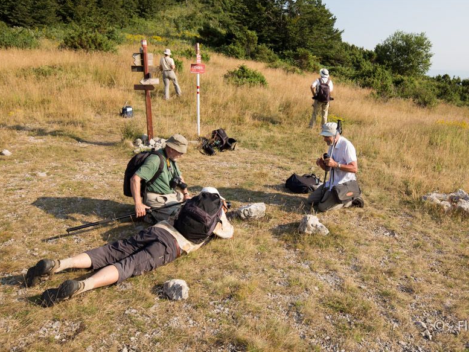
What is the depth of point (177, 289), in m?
3.250
